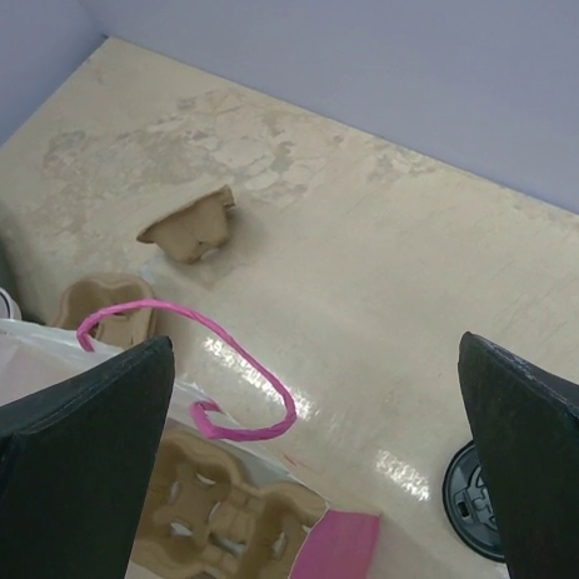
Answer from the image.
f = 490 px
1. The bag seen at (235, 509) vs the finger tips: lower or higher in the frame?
The bag seen at (235, 509) is lower in the frame.
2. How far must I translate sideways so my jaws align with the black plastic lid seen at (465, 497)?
From here, 4.7 inches right.
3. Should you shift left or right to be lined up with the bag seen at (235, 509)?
Confirmed: left.
